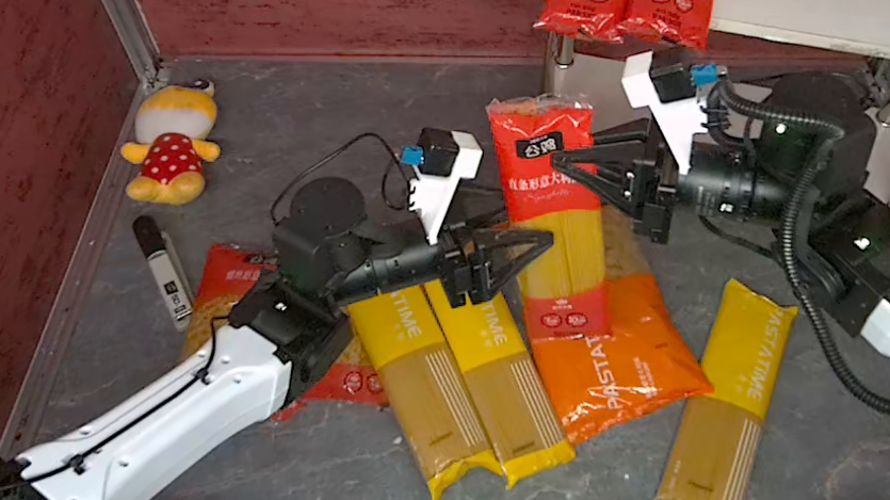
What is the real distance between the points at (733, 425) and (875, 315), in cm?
39.7
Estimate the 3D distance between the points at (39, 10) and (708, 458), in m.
0.96
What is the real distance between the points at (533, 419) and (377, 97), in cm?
55.2
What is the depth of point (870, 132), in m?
0.51
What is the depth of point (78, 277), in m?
1.04
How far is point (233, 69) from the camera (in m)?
1.22
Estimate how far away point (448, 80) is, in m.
1.21
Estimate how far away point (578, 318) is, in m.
0.75
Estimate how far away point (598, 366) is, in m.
0.88
